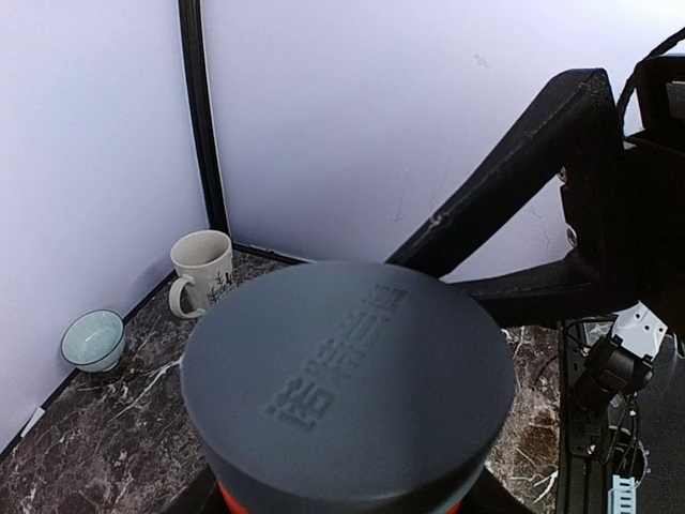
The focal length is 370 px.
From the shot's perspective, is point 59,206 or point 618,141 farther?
point 59,206

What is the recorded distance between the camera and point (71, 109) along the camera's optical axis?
40.6 cm

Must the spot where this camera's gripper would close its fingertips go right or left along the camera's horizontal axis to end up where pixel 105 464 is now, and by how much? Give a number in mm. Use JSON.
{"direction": "left", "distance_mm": 300}

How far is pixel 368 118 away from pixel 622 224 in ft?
1.73

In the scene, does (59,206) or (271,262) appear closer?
(59,206)

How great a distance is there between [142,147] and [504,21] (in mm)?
606

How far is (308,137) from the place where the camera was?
2.032ft

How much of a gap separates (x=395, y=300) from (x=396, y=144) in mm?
540

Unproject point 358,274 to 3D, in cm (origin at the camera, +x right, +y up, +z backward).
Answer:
(0.5, -0.3, -7.2)

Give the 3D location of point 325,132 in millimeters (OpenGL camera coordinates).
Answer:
(-13, 214, -601)

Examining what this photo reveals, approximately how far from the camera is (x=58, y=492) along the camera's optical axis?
1.032 feet

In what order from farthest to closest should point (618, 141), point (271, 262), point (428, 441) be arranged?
point (271, 262) → point (618, 141) → point (428, 441)

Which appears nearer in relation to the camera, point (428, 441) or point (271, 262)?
point (428, 441)

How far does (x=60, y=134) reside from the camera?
40.2 cm

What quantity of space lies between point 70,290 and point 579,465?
77.6 cm

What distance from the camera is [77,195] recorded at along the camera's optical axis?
18.10 inches

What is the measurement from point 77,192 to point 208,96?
0.32 metres

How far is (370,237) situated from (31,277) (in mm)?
581

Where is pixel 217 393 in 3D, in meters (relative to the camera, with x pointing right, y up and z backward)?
(-0.016, -0.019, -0.047)

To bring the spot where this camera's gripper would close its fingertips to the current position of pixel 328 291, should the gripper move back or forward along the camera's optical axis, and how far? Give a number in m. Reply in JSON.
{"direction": "back", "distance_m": 0.025}

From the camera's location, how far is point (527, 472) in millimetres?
73

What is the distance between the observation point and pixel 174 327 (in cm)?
56.6

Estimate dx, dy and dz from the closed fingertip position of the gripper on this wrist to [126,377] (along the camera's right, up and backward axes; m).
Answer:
(-0.316, -0.127, -0.385)

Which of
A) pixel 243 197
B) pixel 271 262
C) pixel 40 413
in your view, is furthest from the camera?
pixel 243 197

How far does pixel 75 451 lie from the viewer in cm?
36.8

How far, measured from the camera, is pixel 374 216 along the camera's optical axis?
0.66 m

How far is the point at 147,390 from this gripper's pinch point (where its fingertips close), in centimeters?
48.1
